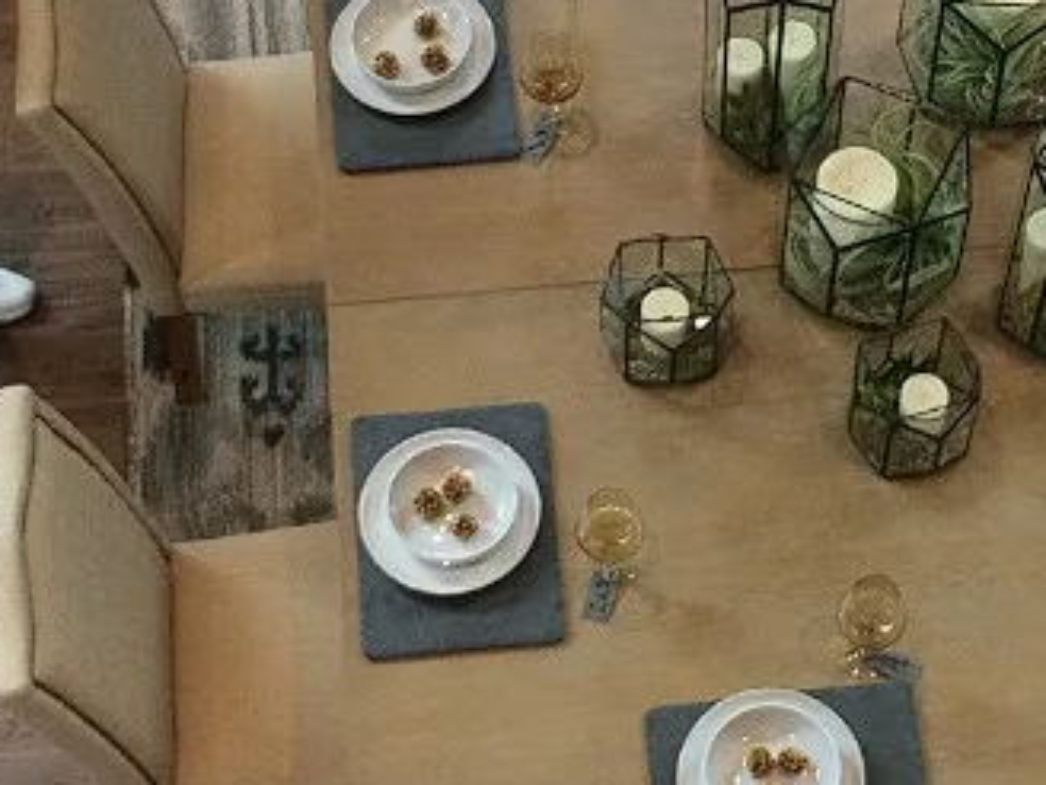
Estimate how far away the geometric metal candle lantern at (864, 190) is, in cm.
292.6
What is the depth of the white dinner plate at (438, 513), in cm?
279.5
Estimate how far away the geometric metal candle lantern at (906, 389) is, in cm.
284.0
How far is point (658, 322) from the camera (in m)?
2.904
